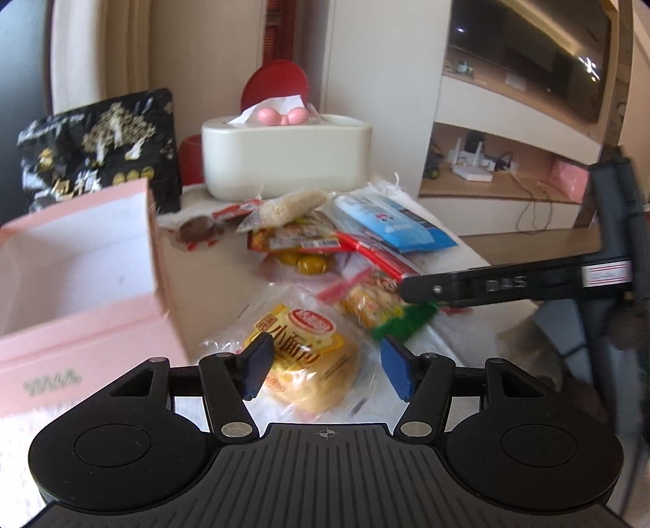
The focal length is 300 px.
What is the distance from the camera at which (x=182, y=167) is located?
0.51 meters

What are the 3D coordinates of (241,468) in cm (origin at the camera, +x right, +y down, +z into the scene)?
(-1.6, 3.8, 4.7)

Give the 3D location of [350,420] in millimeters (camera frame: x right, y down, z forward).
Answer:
(15, 90, 164)

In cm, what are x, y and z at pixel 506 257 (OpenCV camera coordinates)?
(92.7, -5.6, 135.8)

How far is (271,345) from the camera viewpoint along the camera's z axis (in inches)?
4.93

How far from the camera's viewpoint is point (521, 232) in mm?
1562

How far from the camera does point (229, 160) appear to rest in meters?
0.34

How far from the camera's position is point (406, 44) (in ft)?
2.56

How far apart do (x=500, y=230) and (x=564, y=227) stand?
78.9 cm

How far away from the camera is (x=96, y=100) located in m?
0.29

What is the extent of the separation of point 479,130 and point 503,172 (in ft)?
2.20

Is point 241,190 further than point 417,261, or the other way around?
point 241,190

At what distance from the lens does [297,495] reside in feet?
0.14

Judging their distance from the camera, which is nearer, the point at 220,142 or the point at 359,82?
the point at 220,142

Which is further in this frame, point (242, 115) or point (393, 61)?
point (393, 61)

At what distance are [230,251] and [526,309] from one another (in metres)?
0.30

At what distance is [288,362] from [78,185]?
35.7cm

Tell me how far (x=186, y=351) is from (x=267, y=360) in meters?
0.09

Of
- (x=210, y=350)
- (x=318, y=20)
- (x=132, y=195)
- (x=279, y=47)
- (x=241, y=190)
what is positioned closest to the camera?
(x=210, y=350)

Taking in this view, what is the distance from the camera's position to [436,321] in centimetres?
23.5

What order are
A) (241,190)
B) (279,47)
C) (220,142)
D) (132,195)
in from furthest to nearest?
(279,47)
(241,190)
(220,142)
(132,195)

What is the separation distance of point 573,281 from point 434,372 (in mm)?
109

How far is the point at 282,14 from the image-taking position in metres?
0.86
